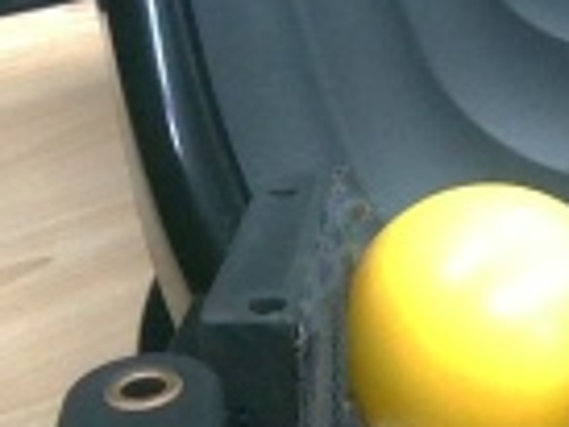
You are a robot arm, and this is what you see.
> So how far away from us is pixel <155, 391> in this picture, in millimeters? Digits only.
75
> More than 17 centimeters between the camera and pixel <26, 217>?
Yes
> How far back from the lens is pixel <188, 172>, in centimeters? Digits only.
12.9
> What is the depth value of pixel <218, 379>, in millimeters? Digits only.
74
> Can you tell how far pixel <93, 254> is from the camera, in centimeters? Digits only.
31.7
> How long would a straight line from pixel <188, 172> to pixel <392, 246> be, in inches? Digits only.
1.8
